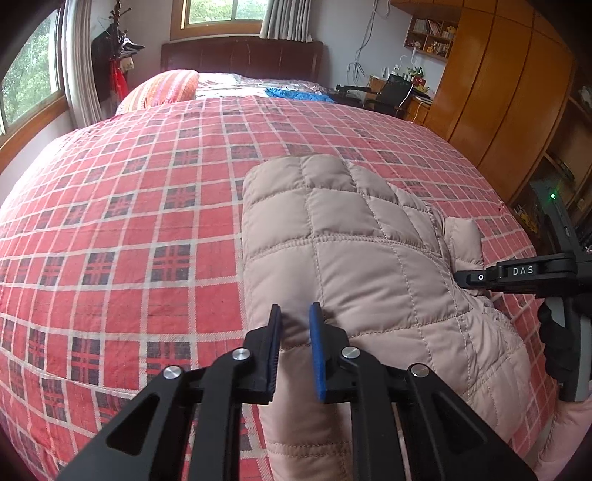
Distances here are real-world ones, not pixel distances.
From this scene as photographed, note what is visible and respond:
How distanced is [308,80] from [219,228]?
8.262 feet

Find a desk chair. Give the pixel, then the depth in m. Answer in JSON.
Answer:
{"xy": [396, 89], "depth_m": 1.593}

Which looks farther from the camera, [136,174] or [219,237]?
[136,174]

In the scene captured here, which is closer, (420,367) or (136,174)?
(420,367)

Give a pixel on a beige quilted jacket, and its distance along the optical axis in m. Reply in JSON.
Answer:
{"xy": [352, 240], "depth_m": 0.137}

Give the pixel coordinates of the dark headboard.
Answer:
(239,58)

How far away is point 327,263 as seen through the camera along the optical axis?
0.125 meters

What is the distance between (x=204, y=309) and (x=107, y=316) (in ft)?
0.329

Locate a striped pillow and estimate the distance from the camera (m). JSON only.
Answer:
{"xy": [162, 86], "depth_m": 0.894}

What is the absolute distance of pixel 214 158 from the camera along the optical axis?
30.9 cm

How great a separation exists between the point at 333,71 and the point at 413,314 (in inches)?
110.75

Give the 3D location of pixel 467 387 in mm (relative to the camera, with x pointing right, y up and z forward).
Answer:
(112, -88, 97)

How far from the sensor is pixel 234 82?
5.242 ft

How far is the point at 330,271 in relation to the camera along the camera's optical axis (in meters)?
0.123

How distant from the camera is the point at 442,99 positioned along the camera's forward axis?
4.029 ft

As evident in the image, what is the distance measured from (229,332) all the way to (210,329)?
1.6 centimetres

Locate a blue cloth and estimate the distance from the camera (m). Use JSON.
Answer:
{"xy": [296, 95], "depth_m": 1.340}

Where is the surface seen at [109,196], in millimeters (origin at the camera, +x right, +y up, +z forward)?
(-266, 82, 240)

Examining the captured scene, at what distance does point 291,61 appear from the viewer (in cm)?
176.0

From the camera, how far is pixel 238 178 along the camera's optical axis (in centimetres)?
28.5

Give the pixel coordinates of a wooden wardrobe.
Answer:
[500,92]

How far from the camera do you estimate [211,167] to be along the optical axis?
0.969ft

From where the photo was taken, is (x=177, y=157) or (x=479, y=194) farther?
(x=479, y=194)
